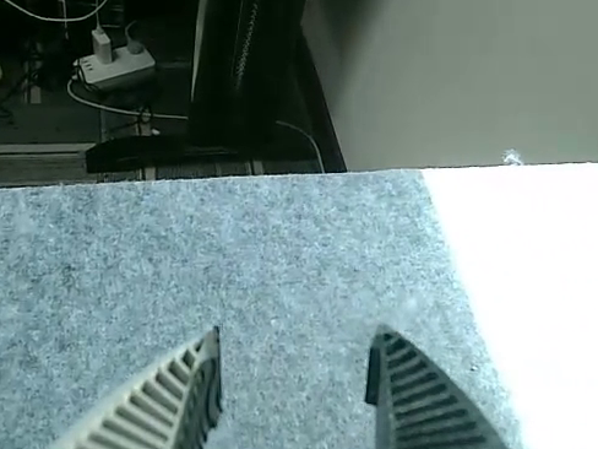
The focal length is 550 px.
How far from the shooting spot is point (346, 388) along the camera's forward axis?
0.255 metres

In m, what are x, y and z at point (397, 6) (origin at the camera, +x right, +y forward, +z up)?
(0.155, 0.902, 0.342)

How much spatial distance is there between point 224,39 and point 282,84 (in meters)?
0.134

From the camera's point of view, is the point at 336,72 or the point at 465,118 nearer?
the point at 465,118

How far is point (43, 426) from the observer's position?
22.1cm

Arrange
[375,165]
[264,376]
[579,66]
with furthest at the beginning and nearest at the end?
[375,165]
[579,66]
[264,376]

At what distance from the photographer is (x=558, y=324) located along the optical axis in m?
0.296

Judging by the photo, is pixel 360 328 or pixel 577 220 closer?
pixel 360 328

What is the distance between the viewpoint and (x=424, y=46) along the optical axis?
84.3 centimetres

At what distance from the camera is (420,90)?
860 millimetres

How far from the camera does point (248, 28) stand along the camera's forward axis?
89.8 cm

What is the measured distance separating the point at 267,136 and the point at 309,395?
2.854ft

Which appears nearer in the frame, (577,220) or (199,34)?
(577,220)

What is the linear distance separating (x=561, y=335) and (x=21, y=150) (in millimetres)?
829

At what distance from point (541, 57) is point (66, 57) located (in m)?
0.755

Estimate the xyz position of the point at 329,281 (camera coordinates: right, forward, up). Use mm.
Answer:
(15, 281, -29)

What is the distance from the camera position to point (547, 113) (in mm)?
631

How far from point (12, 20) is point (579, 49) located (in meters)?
0.896

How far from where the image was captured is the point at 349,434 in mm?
245

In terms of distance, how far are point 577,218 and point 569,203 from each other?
11 mm

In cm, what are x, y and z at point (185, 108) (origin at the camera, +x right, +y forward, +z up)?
(-19.8, 97.5, 20.2)

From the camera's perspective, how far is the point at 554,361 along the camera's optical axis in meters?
0.285

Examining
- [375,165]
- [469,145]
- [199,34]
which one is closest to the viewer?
[469,145]
